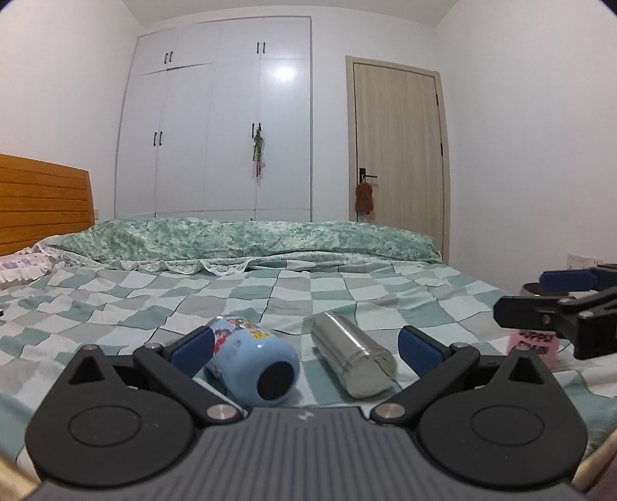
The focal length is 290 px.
[request] So how far away from us is the checked bedspread at (115, 304) in this picture?
[reply] 56.8 cm.
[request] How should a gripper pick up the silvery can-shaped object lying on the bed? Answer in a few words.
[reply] Grip gently around its sides
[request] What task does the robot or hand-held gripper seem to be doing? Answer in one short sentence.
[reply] It seems to be getting ready to pick up an object from the bed.
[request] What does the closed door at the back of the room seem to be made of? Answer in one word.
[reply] Wood
[request] What's the camera's distance to the spot at (492, 236)?
[reply] 178.6 cm.
